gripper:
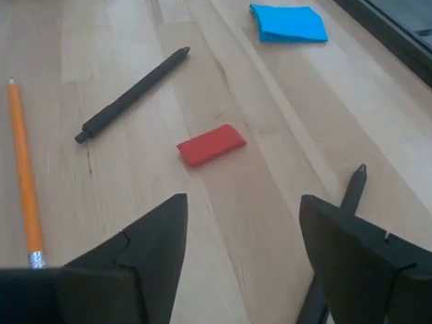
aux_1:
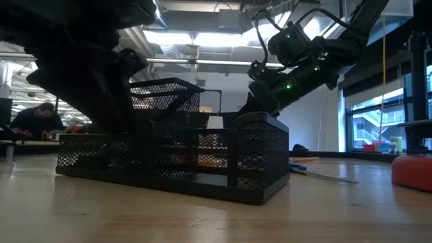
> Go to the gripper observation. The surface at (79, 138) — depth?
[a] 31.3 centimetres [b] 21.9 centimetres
b
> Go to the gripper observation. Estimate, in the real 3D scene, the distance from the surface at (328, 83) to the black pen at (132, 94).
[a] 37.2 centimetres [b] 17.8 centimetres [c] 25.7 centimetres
b
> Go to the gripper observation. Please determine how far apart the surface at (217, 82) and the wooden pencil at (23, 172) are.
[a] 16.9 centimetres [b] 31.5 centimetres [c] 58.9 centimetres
a
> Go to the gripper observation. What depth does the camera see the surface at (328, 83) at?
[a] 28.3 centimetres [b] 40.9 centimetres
a
